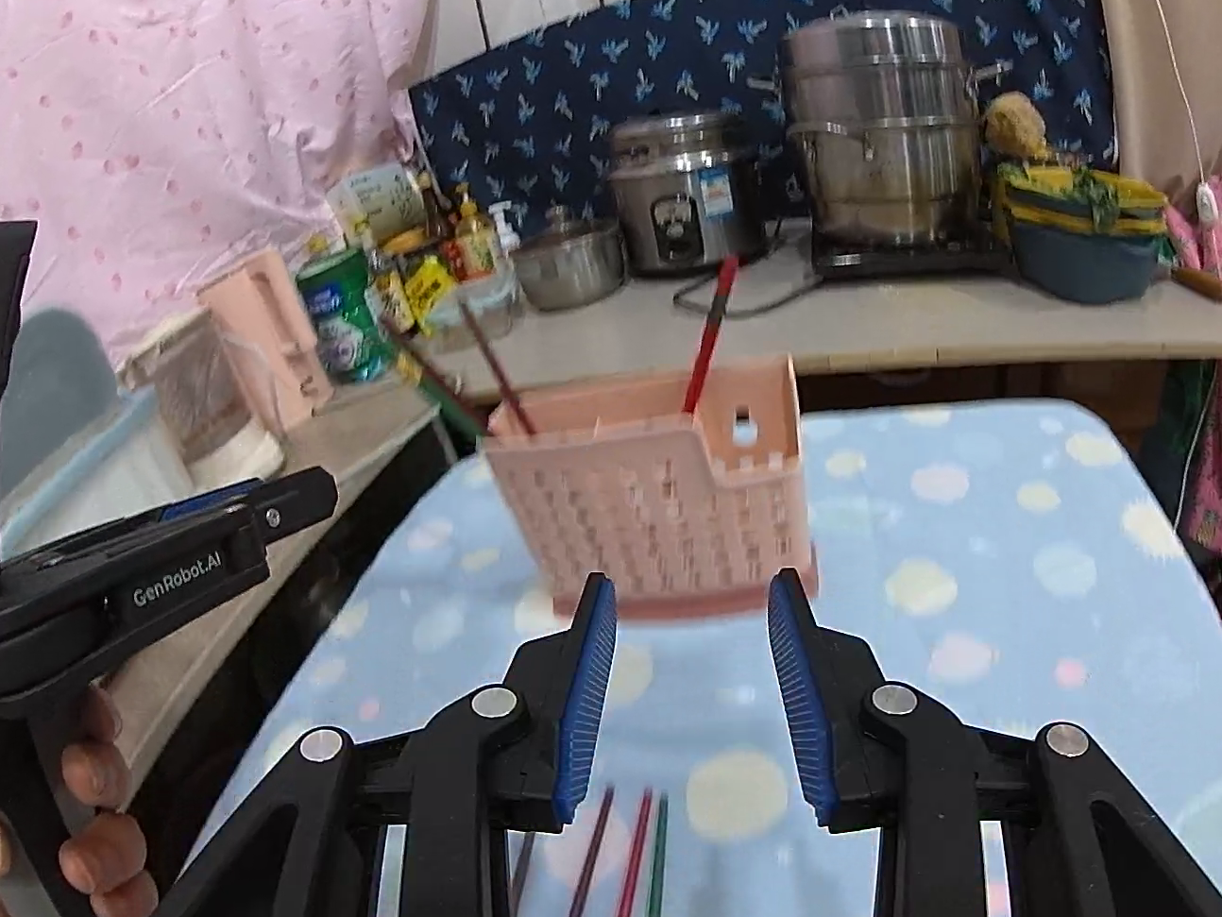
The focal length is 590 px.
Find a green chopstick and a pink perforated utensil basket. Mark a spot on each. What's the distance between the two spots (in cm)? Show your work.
Green chopstick: at (658, 854), depth ≈ 24.0 cm
Pink perforated utensil basket: at (689, 513), depth ≈ 33.3 cm
Difference in the image plane ≈ 16.5 cm
Depth difference = 33.3 - 24.0 = 9.3 cm
Total distance = √(difference in the image plane² + depth difference²) = √(16.5² + 9.3²) = 18.9 cm
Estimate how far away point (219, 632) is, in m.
0.344
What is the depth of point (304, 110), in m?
0.789
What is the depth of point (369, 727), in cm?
33.2
